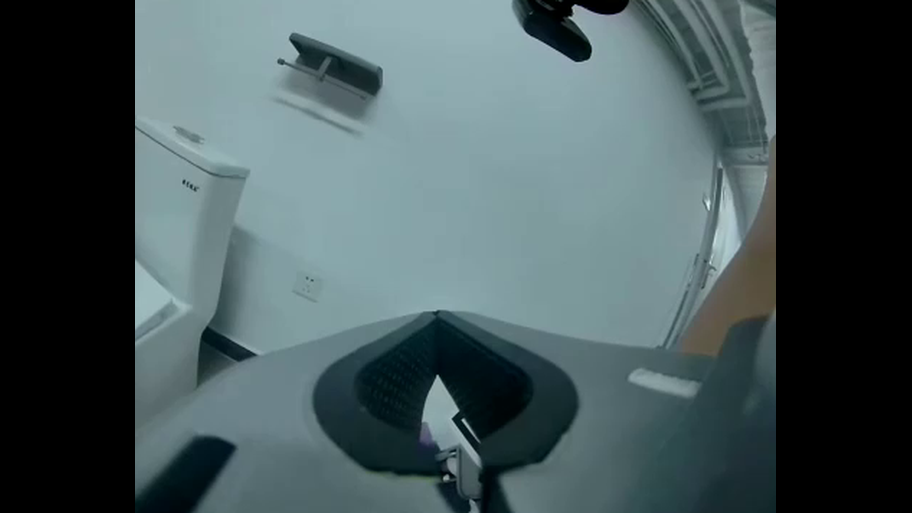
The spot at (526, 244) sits 0.74m from the camera.
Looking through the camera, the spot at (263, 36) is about 0.30m away.
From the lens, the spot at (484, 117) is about 0.58m away.
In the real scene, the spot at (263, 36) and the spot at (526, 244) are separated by 1.13m, point to point.
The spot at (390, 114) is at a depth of 0.51m.
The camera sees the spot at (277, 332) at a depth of 0.59m.
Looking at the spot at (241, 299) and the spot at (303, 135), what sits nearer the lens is the spot at (303, 135).
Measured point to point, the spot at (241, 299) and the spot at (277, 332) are 0.16m apart.
